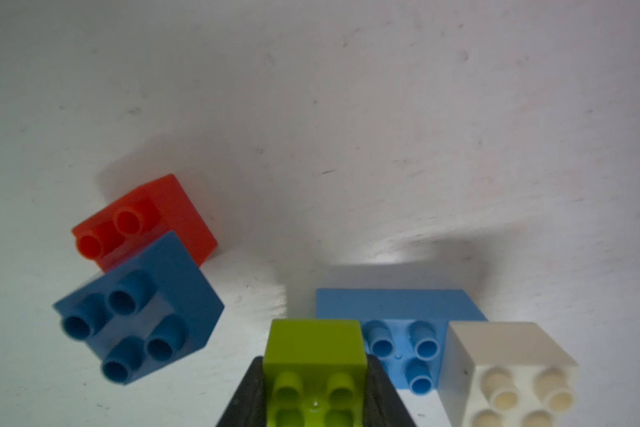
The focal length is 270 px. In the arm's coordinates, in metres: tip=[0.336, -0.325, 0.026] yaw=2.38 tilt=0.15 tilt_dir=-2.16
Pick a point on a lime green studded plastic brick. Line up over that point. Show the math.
Lime green studded plastic brick: at (315, 346)
Going straight down, the gripper lands at: (318, 370)
Offset right in the image ≈ -0.001 m
Offset up in the image ≈ 0.014 m
Image right, in the arm's axes = (cos(yaw), sin(yaw)) = (cos(2.38), sin(2.38)) = (-0.724, 0.690)
Image up, in the arm's axes = (-sin(yaw), cos(yaw)) = (-0.690, -0.724)
Move = offset right · image right + offset up · image up = -0.001 · (-0.724, 0.690) + 0.014 · (-0.690, -0.724) = (-0.009, -0.011) m
Target = tip + move = (0.336, -0.325) + (-0.009, -0.011) = (0.327, -0.336) m
Length of the move = √((-0.009)² + (-0.011)²) = 0.014 m
Lined up before the move (within 0.02 m)? 0.014 < 0.02, so yes
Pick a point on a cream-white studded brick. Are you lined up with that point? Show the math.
Cream-white studded brick: at (511, 380)
Going straight down, the gripper lands at: (318, 370)
Offset right in the image ≈ 0.056 m
Offset up in the image ≈ 0.011 m (measured parallel to the ground, though from here the point appears below the landing spot)
Image right, in the arm's axes = (cos(yaw), sin(yaw)) = (cos(2.38), sin(2.38)) = (-0.724, 0.690)
Image up, in the arm's axes = (-sin(yaw), cos(yaw)) = (-0.690, -0.724)
Move = offset right · image right + offset up · image up = 0.056 · (-0.724, 0.690) + 0.011 · (-0.690, -0.724) = (-0.048, 0.031) m
Target = tip + move = (0.336, -0.325) + (-0.048, 0.031) = (0.288, -0.294) m
Length of the move = √((-0.048)² + 0.031²) = 0.057 m
Lined up (within 0.02 m)? 0.057 ≥ 0.02, so no
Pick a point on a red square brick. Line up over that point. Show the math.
Red square brick: at (173, 211)
Going straight down, the gripper lands at: (318, 370)
Offset right in the image ≈ -0.047 m
Offset up in the image ≈ 0.051 m
Image right, in the arm's axes = (cos(yaw), sin(yaw)) = (cos(2.38), sin(2.38)) = (-0.724, 0.690)
Image up, in the arm's axes = (-sin(yaw), cos(yaw)) = (-0.690, -0.724)
Move = offset right · image right + offset up · image up = -0.047 · (-0.724, 0.690) + 0.051 · (-0.690, -0.724) = (-0.001, -0.069) m
Target = tip + move = (0.336, -0.325) + (-0.001, -0.069) = (0.335, -0.394) m
Length of the move = √((-0.001)² + (-0.069)²) = 0.069 m
Lined up before the move (within 0.02 m)? 0.069 ≥ 0.02, so no
